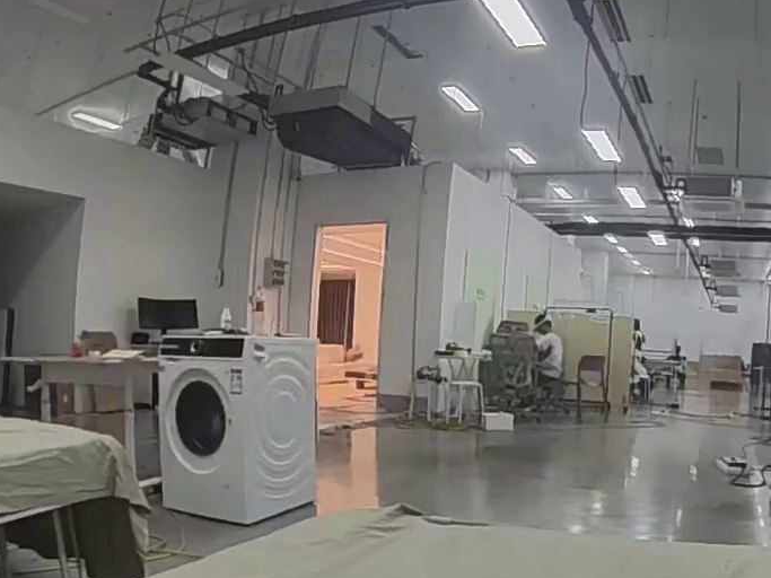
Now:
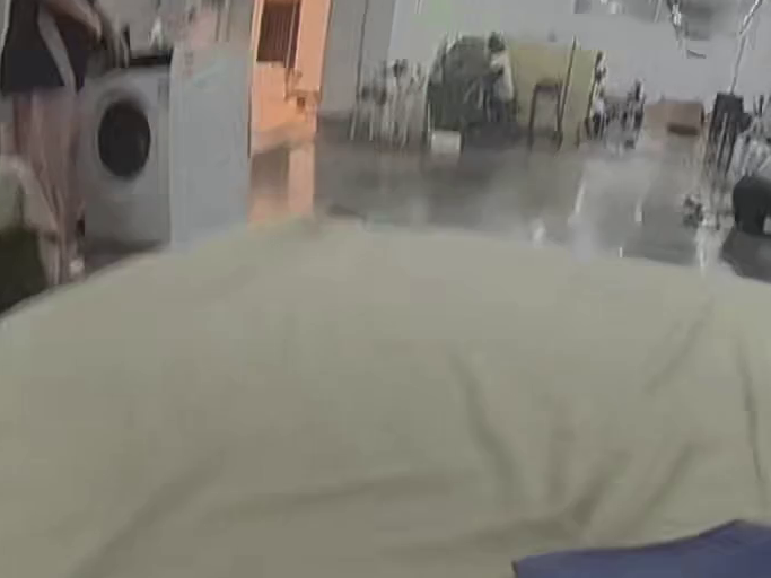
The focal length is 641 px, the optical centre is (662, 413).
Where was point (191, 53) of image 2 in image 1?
[260, 342]
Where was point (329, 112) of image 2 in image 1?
[387, 392]
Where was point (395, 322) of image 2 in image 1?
out of view
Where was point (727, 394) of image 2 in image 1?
out of view
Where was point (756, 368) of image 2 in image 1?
out of view
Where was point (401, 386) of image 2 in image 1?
out of view
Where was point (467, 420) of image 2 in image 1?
out of view
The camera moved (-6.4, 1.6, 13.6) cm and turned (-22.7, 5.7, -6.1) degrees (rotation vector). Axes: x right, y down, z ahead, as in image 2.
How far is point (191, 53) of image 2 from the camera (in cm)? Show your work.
In image 1: (260, 342)
Lens distortion: too large to triangulate
Depth by eye ~ 179.6 cm
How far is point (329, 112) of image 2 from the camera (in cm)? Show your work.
In image 1: (387, 392)
Lens distortion: too large to triangulate
Depth by eye ~ 621.5 cm
